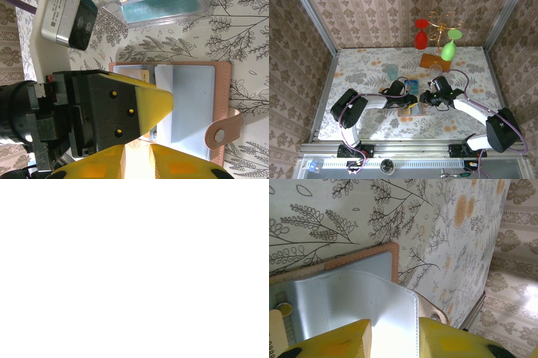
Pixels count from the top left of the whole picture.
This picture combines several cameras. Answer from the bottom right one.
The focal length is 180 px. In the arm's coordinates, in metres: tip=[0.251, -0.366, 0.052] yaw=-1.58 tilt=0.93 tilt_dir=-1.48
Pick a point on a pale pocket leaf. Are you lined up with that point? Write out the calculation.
Pale pocket leaf: at (357, 292)
Where the gripper would land, going straight down: (391, 325)
Gap right in the image ≈ -0.003 m
Gap up in the image ≈ 0.013 m
Image right, in the arm's axes = (cos(yaw), sin(yaw)) = (cos(-1.58), sin(-1.58)) = (-0.009, -1.000)
Image up, in the arm's axes = (-sin(yaw), cos(yaw)) = (1.000, -0.009)
Move = gap right * image right + gap up * image up = -0.003 * (-0.009, -1.000) + 0.013 * (1.000, -0.009) = (0.013, 0.003) m
Target = tip + move = (0.251, -0.366) + (0.013, 0.003) = (0.264, -0.363) m
Distance to move = sqrt(0.013^2 + 0.003^2) = 0.013 m
Lined up (within 0.02 m)? 0.013 < 0.02, so yes
